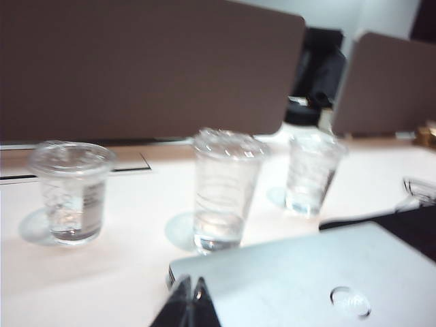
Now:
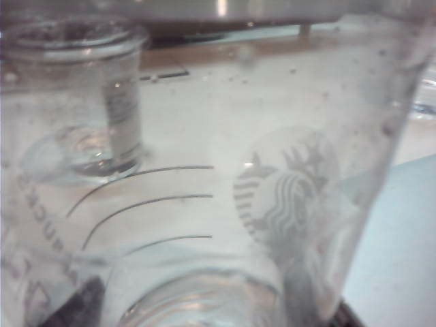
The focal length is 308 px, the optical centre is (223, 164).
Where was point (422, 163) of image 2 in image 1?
[273, 244]
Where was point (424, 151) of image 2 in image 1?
[290, 237]
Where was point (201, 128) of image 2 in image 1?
[149, 212]
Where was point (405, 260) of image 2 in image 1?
[233, 296]
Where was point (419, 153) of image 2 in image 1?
[286, 238]
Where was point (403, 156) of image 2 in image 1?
[275, 239]
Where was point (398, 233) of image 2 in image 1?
[237, 282]
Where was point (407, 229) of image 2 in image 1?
[242, 281]
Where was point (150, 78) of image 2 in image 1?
[120, 170]
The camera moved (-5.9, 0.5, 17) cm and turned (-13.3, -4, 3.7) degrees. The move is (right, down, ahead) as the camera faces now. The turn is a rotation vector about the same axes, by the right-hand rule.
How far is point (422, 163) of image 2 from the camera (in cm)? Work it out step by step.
In image 1: (273, 244)
Lens distortion: small
With the camera's turn undone = (273, 244) rotated by (13.3, 4, -3.7) degrees = (296, 167)
Disparity in x = 296 - 422 = -126 px
Pixels from centre = 296 - 223 = 73 px
Depth = (focal length · move right - pixels from centre · move ahead) / disparity = (308 · (-5.9) - 73 · 17) / (-126) = (-1817.2 - 1241) / (-126) = -3058.2 / (-126) = 24.3 cm
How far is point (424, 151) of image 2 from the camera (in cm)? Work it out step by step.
In image 1: (290, 237)
Lens distortion: small
With the camera's turn undone = (290, 237) rotated by (13.3, 4, -3.7) degrees = (313, 160)
Disparity in x = 313 - 424 = -111 px
Pixels from centre = 313 - 223 = 90 px
Depth = (focal length · move right - pixels from centre · move ahead) / disparity = (308 · (-5.9) - 90 · 17) / (-111) = (-1817.2 - 1530) / (-111) = -3347.2 / (-111) = 30.2 cm
